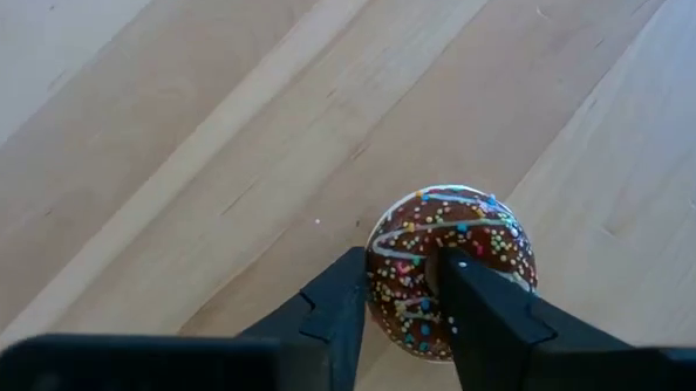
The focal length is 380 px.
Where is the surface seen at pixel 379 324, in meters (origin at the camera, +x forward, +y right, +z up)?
(0.103, 0.008, -0.035)

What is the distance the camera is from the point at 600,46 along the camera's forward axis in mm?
125

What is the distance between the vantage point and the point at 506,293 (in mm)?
75

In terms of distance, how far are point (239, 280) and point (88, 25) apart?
0.101 meters

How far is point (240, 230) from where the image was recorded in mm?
117

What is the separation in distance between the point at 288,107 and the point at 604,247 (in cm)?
10.8

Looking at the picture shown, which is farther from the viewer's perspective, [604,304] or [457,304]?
[604,304]

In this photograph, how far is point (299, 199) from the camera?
118 mm

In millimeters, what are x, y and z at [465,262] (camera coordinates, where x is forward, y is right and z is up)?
(91, 29, -16)

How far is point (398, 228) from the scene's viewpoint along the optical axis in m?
0.104

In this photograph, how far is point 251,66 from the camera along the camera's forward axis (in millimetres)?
126

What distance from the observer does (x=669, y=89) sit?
122mm

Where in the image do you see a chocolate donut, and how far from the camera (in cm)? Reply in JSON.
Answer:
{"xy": [400, 278], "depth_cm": 9.9}

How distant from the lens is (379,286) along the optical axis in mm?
101

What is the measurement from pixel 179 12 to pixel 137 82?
28 millimetres

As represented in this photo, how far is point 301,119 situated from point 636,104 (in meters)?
0.110

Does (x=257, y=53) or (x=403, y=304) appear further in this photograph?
(x=257, y=53)
